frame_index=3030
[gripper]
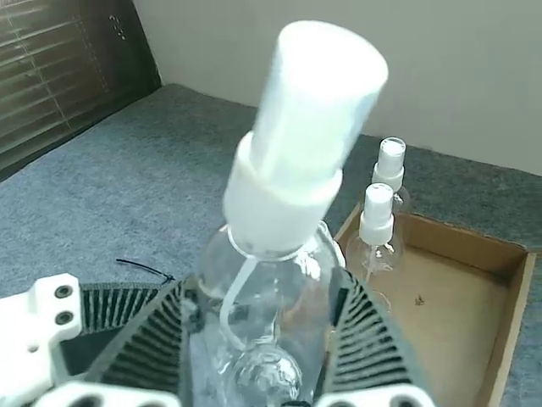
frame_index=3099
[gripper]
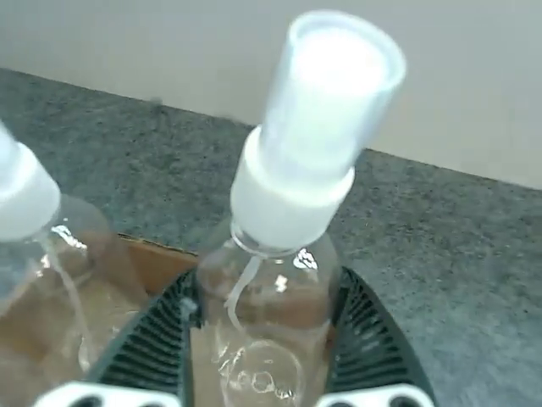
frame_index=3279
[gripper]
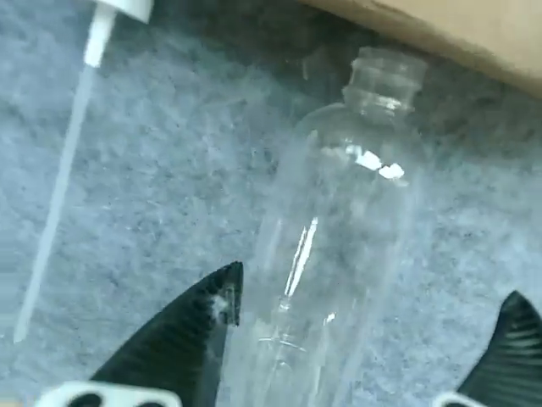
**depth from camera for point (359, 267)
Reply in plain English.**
Looking through the camera, point (359, 267) is about 13.9cm away.

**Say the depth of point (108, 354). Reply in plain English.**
The z-distance from the camera to point (108, 354) is 16.0cm.

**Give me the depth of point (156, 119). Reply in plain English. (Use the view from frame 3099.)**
Point (156, 119) has a depth from the camera of 31.5cm.

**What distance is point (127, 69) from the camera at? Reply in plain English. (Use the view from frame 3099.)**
Seen from the camera, point (127, 69) lies at a depth of 31.7cm.

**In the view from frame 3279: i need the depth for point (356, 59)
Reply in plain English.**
The camera is separated from point (356, 59) by 12.0cm.

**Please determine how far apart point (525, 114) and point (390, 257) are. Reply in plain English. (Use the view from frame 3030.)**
The Euclidean distance from point (525, 114) to point (390, 257) measures 24.8cm.

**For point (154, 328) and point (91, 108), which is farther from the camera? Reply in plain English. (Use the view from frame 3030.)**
Between point (91, 108) and point (154, 328), the one that lies farther from the camera is point (91, 108).

